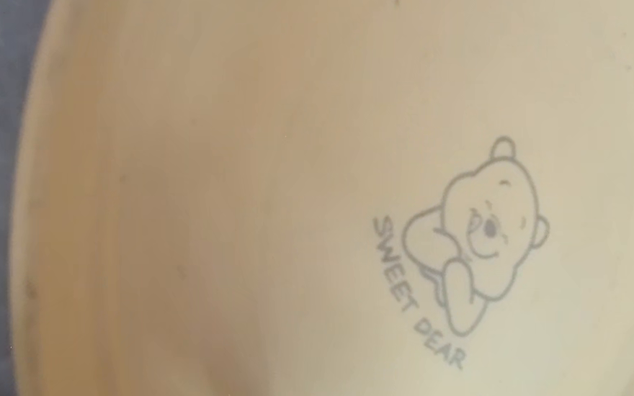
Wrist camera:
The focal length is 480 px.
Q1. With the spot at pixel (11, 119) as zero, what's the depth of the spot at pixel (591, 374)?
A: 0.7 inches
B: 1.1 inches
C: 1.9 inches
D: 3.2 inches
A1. D

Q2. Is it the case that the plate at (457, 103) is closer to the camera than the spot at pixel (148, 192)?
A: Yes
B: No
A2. B

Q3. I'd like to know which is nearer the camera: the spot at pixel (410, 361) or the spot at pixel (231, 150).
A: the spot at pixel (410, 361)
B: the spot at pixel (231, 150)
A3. B

